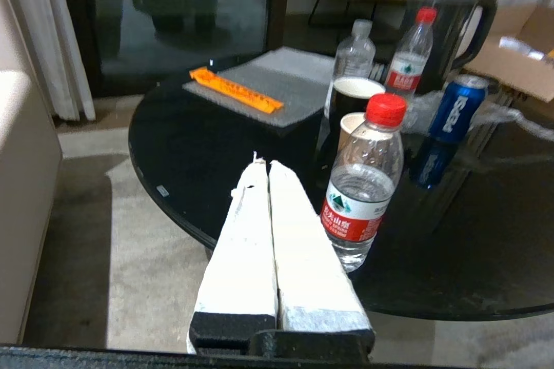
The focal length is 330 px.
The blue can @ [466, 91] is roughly 6 cm across.
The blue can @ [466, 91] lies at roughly 58 cm from the camera.
